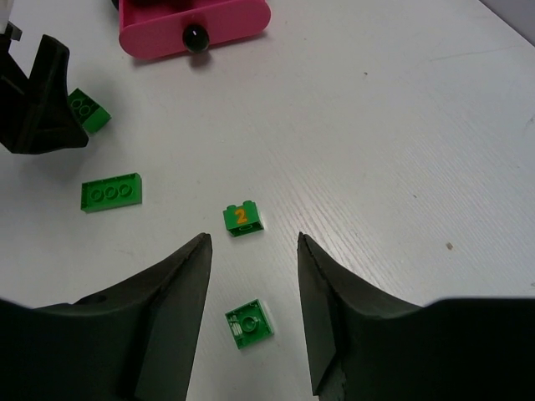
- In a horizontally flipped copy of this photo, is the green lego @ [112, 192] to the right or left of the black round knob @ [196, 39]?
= right
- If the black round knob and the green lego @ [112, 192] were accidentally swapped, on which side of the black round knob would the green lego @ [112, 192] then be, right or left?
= right
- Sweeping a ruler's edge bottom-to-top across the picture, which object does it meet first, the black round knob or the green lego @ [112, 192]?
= the green lego
